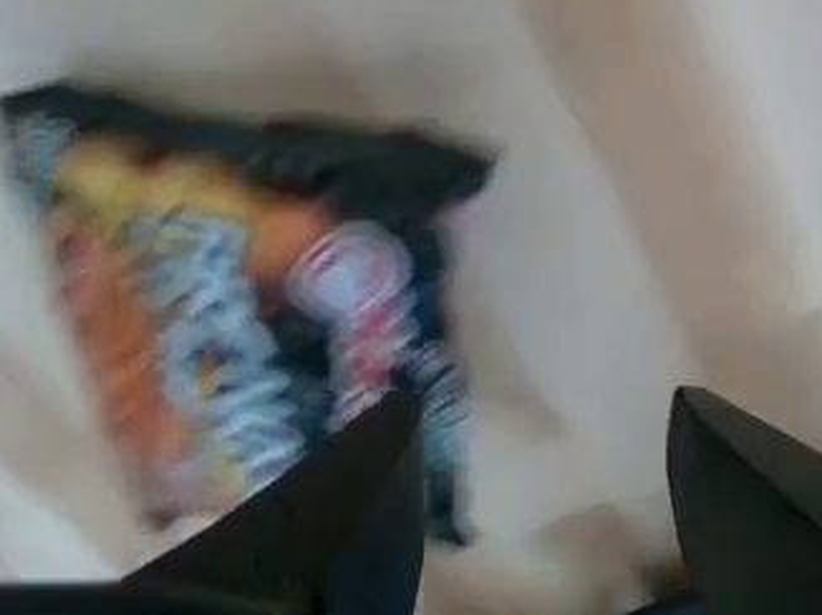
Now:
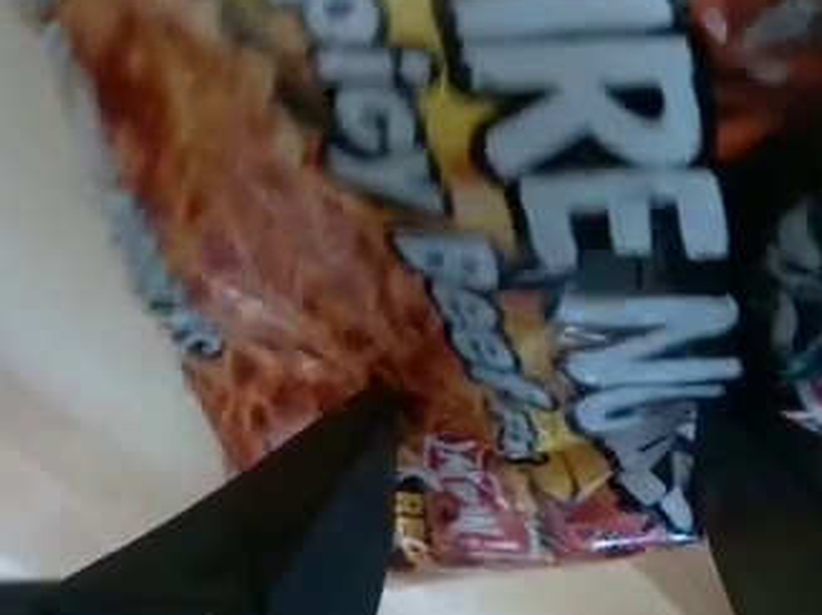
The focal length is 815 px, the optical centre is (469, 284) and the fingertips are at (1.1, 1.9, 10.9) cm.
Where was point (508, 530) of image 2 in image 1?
[216, 497]
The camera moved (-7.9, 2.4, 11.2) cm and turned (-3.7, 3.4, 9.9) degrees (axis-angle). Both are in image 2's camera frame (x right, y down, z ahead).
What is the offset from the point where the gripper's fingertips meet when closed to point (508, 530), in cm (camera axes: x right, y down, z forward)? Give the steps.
In image 1: (216, 497)
Lens distortion: small
Without the rotation = (216, 497) rotated by (3.7, -3.4, -9.9) degrees = (203, 490)
Shift in x = 203 − 508 = -305 px
Pixels from centre = 203 − 469 = -266 px
Depth = (focal length × move right − pixels from centre × move ahead) / shift = (815 × (-7.9) − (-266) × 11.2) / (-305) = (-6438.5 − (-2979.2)) / (-305) = -3459.3 / (-305) = 11.3 cm
Right of the camera = (x − centre x) × depth / focal length = (508 − 469) × 11.3 / 815 = 0.5 cm
Down from the camera = (y − centre y) × depth / focal length = (530 − 284) × 11.3 / 815 = 3.4 cm
From the fingertips = (right, down, depth) − fingertips = (0.5, 3.4, 11.3) − (1.1, 1.9, 10.9) = (-0.6, 1.5, 0.4) cm
Between the fingers? maybe
